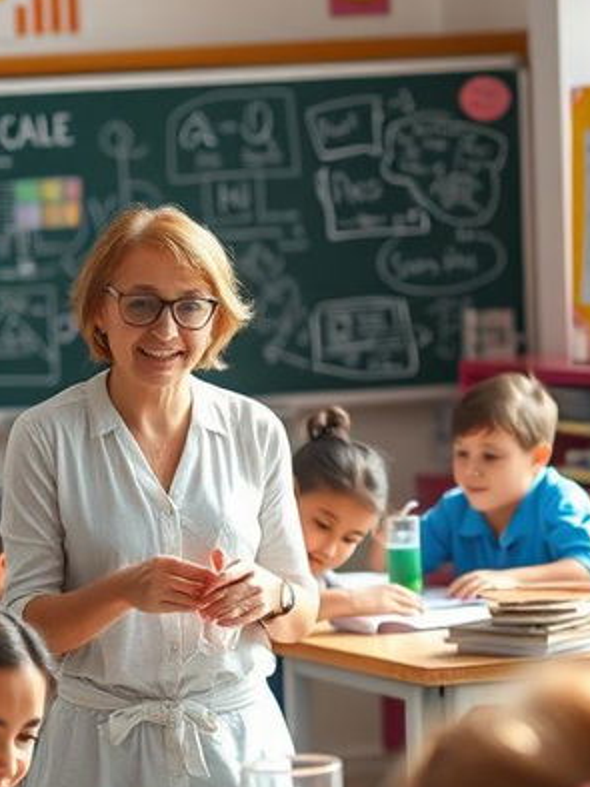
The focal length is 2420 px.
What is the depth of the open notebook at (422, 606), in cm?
475.0
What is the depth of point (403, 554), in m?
4.977
